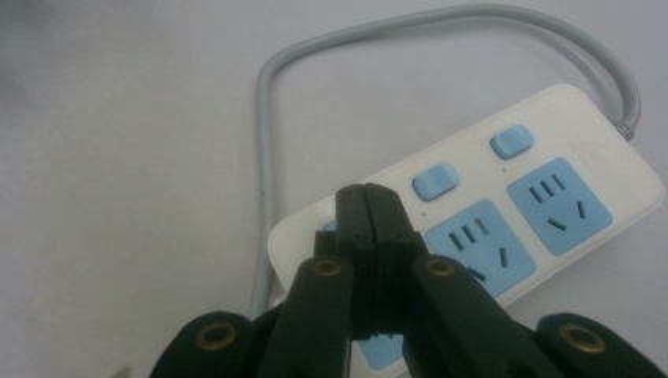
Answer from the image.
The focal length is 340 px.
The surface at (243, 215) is 0 mm above the table.
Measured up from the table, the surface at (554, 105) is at 30 mm.
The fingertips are 56 mm off the table.
